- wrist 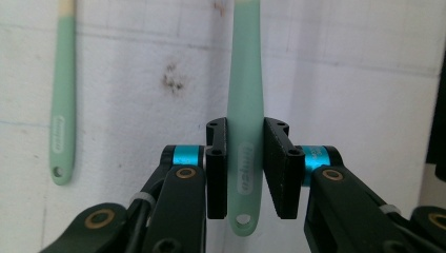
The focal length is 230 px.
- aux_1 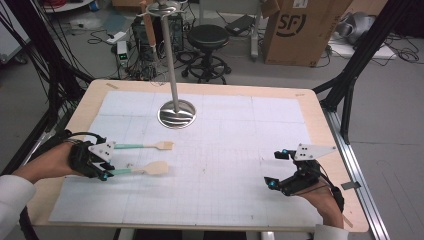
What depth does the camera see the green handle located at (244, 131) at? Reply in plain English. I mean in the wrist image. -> The scene depth at the green handle located at (244, 131) is 10.8cm.
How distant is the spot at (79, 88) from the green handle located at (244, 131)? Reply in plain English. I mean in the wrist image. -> The real-world distance between the green handle located at (244, 131) and the spot at (79, 88) is approximately 11.7cm.
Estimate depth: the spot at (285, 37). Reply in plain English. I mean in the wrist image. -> Relative to the camera, the spot at (285, 37) sits at a depth of 14.6cm.
